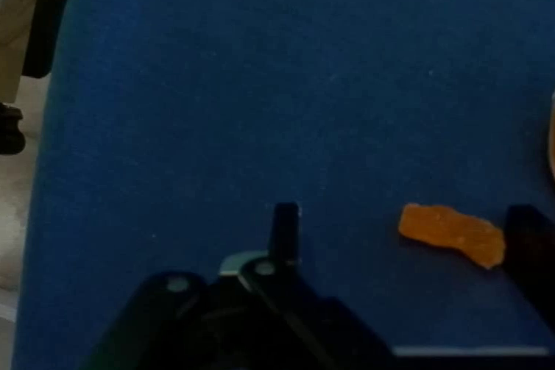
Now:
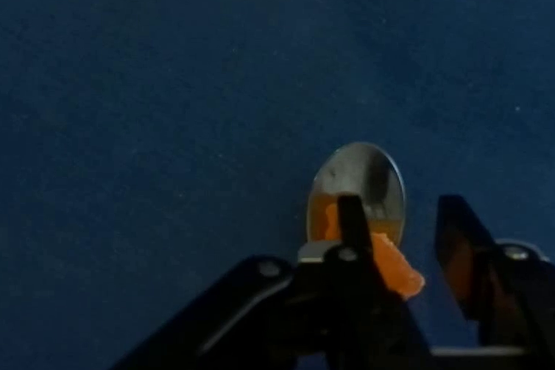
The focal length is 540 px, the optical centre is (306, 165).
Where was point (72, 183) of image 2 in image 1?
[270, 119]
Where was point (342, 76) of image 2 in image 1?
out of view
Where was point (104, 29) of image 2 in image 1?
out of view
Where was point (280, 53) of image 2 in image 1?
out of view
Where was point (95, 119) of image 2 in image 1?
[288, 48]
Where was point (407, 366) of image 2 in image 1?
on the gripper
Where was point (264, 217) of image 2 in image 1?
[488, 137]
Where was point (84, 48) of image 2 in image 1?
out of view
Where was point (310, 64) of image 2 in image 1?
out of view
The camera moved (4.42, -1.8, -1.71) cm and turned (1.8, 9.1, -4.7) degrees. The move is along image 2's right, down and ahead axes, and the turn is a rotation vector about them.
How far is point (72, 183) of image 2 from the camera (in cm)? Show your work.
Match in image 1: (270, 119)
Lens distortion: small
Corrected for the turn = (270, 119) rotated by (-1.8, -9.1, 4.7) degrees = (186, 129)
Disparity in x = 186 - 72 = 114 px
Pixels from centre = 186 - 306 = -120 px
Depth = (focal length · move right - pixels from centre · move ahead) / disparity = (540 · 4.42 - (-120) · (-1.71)) / 114 = (2386.8 - 205.2) / 114 = 2181.6 / 114 = 19.1 cm
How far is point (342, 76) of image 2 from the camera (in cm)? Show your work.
Match in image 1: out of view, so can't triangulate
Depth ≈ 19.3 cm
